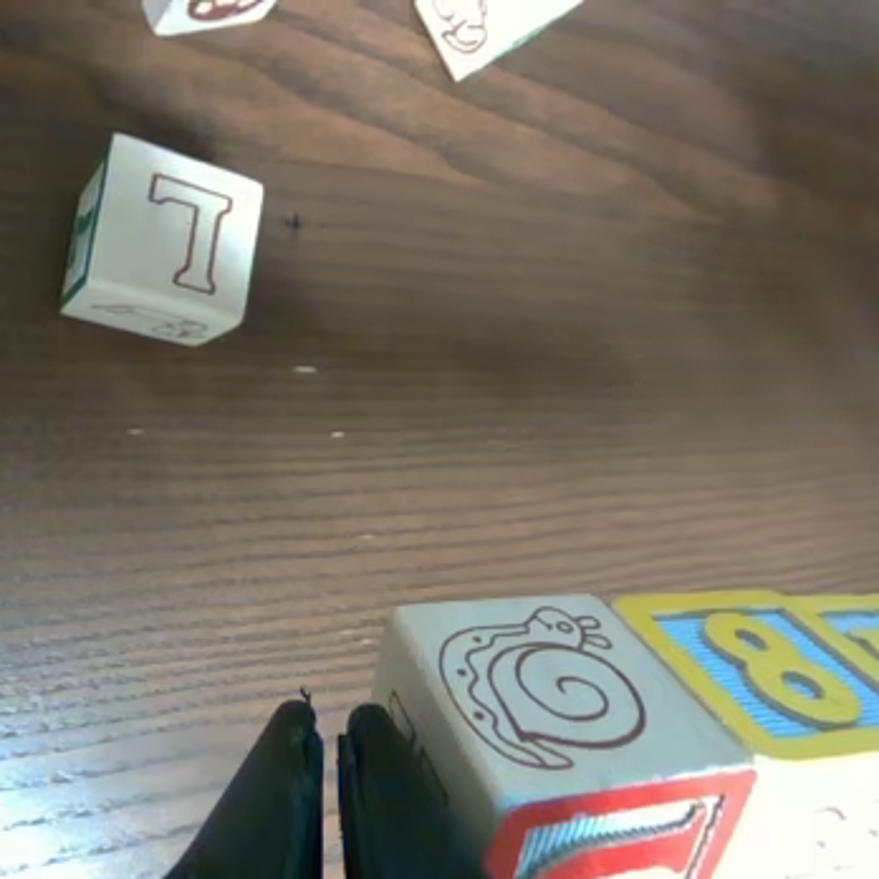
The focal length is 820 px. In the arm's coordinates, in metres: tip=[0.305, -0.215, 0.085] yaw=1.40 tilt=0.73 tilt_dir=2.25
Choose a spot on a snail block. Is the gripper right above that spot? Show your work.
Snail block: at (544, 695)
Spot straight below the gripper: (326, 747)
Offset right in the picture ≈ 0.013 m
Offset up in the picture ≈ 0.008 m
Picture right, in the arm's axes = (cos(yaw), sin(yaw)) = (cos(1.40), sin(1.40)) = (0.170, 0.985)
Picture up, in the arm's axes = (-sin(yaw), cos(yaw)) = (-0.985, 0.170)
Move = offset right * picture right + offset up * picture up = 0.013 * (0.170, 0.985) + 0.008 * (-0.985, 0.170) = (-0.006, 0.014) m
Target = tip + move = (0.305, -0.215) + (-0.006, 0.014) = (0.299, -0.201) m
Distance to move = sqrt((-0.006)^2 + 0.014^2) = 0.015 m
Lined up (within 0.02 m)? 0.015 < 0.02, so yes
